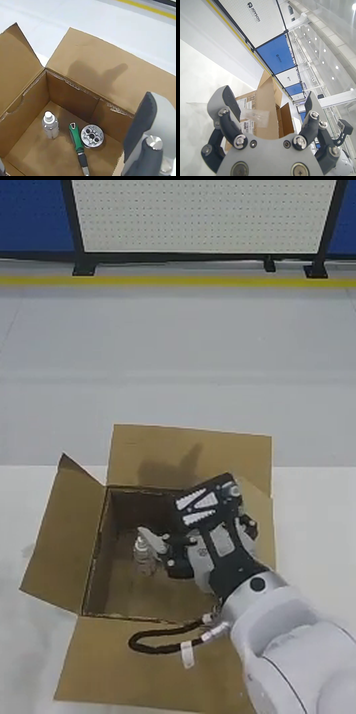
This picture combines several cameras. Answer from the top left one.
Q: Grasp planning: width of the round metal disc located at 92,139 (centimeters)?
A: About 5.8 centimeters.
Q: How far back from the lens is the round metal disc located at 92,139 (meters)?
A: About 0.384 meters.
